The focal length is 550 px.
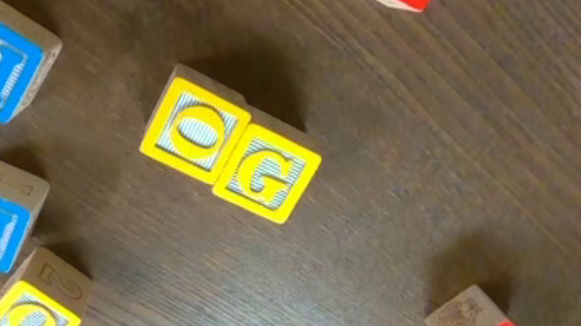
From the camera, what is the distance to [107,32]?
0.205 metres

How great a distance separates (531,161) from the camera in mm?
252

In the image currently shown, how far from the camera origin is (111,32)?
8.10 inches

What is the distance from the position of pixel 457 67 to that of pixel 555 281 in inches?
4.71

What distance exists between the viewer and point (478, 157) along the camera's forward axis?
24.7 cm

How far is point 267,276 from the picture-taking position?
249 mm

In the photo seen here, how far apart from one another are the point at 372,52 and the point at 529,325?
0.161 m

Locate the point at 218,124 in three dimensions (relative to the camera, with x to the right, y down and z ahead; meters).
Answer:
(-0.026, -0.013, 0.192)

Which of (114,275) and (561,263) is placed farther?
(561,263)

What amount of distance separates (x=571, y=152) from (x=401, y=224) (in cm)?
7.8

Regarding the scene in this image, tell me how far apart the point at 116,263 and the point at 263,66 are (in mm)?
108

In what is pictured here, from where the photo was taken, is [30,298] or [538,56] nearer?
[30,298]

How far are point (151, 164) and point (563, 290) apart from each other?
0.674ft

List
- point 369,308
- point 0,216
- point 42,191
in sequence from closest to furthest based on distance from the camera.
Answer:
point 0,216, point 42,191, point 369,308

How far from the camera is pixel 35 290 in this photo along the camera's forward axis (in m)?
0.201

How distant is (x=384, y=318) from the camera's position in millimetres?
266

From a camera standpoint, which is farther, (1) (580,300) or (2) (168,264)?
(1) (580,300)

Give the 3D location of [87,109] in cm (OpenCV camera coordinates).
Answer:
(-8.1, -2.2, 21.3)

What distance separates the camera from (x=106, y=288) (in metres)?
0.238

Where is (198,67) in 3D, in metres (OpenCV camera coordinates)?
(-0.037, -0.037, 0.215)

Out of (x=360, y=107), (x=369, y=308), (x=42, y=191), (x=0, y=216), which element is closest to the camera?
(x=0, y=216)

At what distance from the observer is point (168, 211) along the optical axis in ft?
0.759

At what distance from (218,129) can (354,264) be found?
0.332 ft
